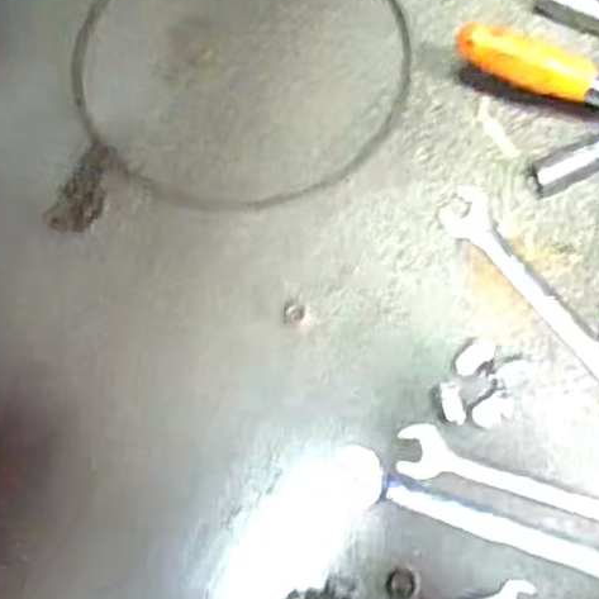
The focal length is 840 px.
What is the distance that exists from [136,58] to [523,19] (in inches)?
11.84

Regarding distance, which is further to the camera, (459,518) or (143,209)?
(143,209)

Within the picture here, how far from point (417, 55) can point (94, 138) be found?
25.3cm

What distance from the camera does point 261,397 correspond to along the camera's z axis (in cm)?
59.1

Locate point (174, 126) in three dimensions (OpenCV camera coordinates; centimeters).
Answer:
(-9.5, -13.2, 64.8)

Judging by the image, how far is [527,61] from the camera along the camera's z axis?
0.576 metres

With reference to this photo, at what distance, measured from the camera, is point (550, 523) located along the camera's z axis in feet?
1.812

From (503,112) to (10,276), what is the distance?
38.4 cm

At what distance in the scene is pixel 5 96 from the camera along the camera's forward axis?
0.650 metres

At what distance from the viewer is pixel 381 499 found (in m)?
0.560

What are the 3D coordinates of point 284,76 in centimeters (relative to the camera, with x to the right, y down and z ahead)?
(-1.2, -17.2, 65.6)

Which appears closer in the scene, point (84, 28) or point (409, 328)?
point (409, 328)

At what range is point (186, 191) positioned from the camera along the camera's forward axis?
0.638 m

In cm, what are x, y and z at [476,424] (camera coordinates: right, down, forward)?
(12.0, 8.5, 56.4)

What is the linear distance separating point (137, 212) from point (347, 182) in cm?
15.9

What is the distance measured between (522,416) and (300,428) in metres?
0.151

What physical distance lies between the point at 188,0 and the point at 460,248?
293 mm

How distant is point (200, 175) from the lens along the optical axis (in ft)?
2.095

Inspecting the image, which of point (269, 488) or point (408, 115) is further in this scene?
point (408, 115)

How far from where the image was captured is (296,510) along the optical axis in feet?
1.860

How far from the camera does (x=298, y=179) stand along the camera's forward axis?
0.631 meters
